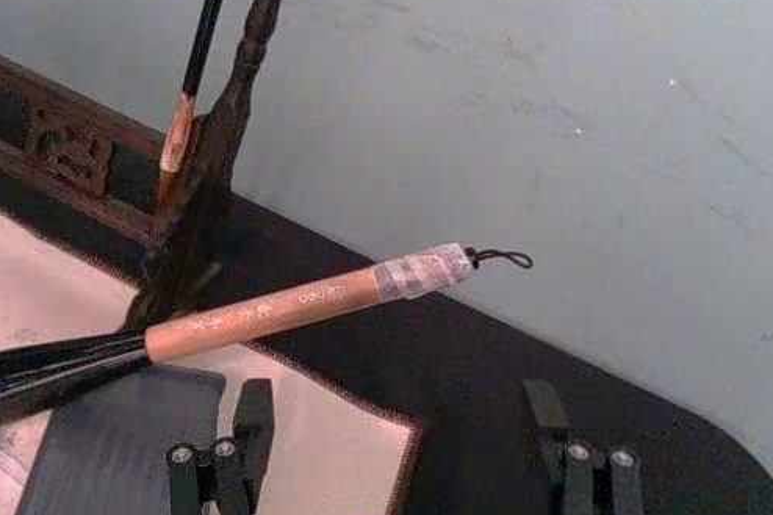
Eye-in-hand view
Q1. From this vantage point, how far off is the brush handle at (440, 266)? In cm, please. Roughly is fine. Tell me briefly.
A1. Looks like 21 cm.

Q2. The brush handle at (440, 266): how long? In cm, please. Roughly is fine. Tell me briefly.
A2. I'd say 12 cm.

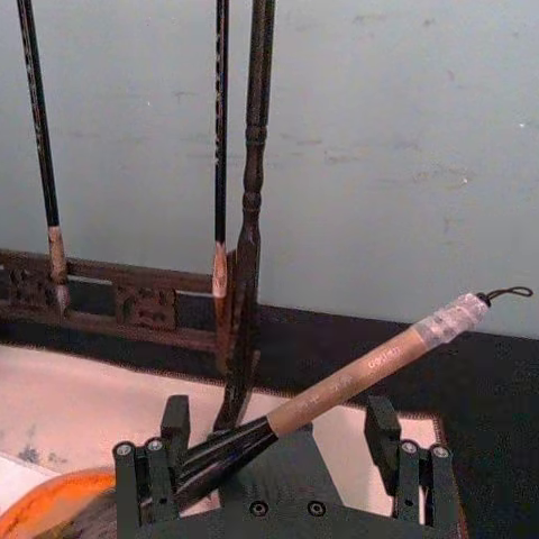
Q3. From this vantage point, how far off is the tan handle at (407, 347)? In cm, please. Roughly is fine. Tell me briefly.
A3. Looks like 20 cm.

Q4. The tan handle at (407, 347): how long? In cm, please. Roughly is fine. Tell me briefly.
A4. I'd say 8 cm.

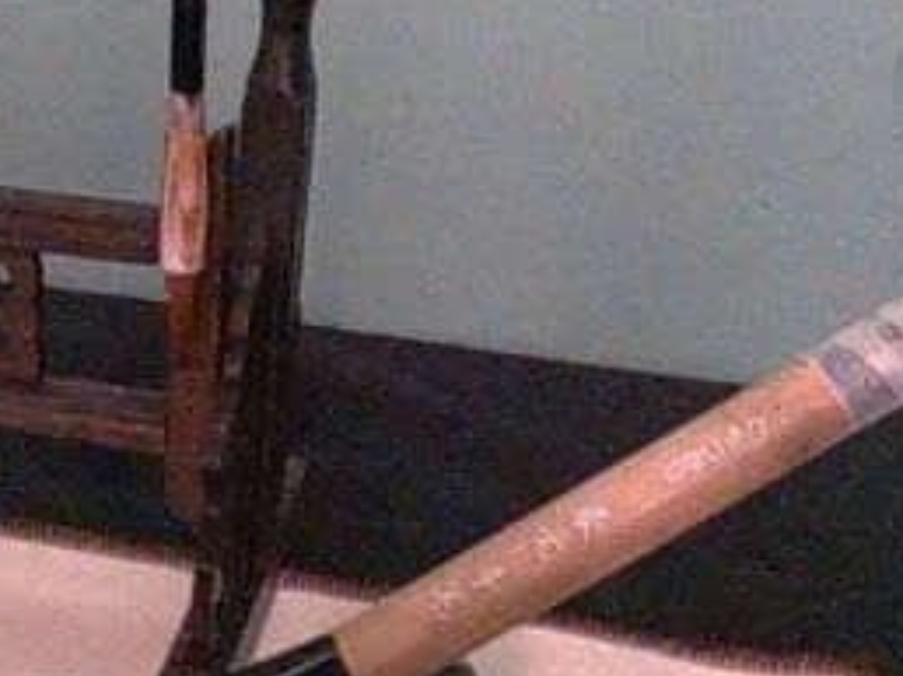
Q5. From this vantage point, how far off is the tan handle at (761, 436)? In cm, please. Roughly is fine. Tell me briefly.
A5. Looks like 20 cm.

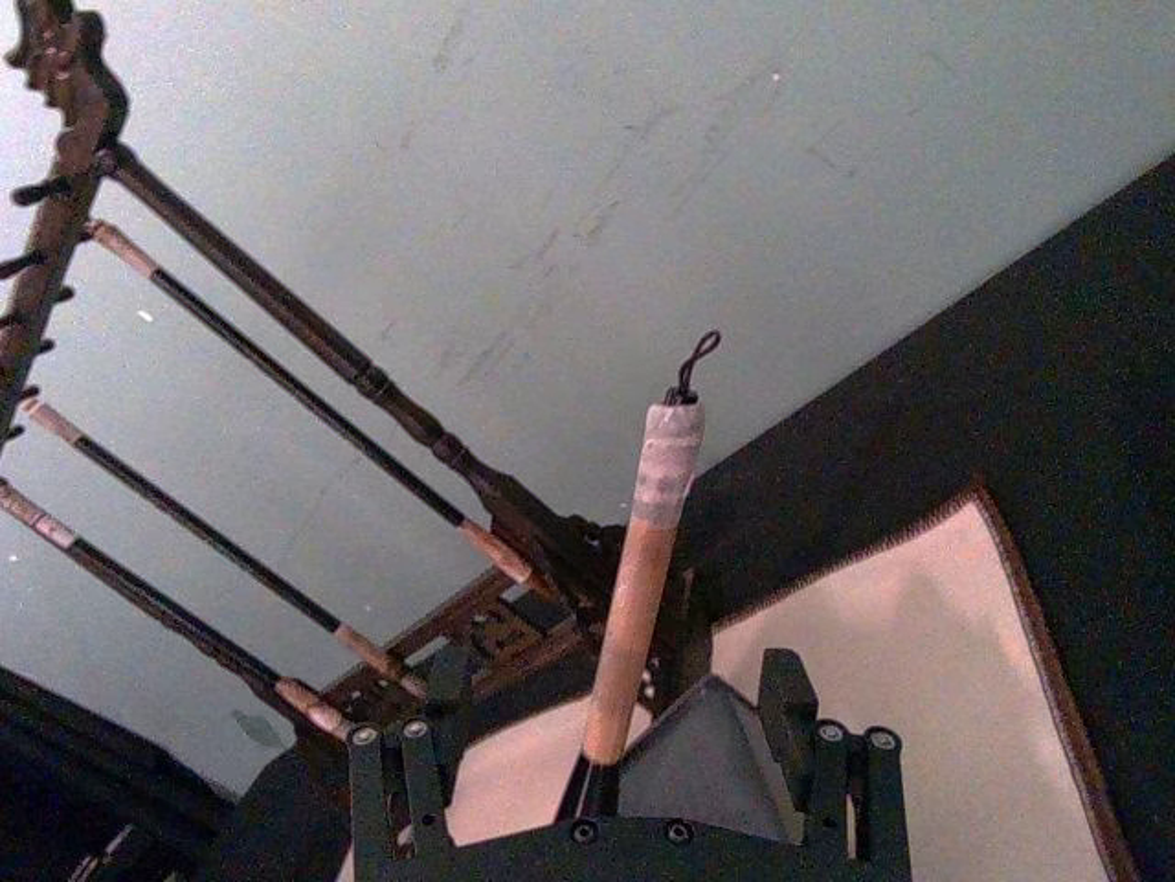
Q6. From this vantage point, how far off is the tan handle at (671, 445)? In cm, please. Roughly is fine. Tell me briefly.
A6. Looks like 18 cm.

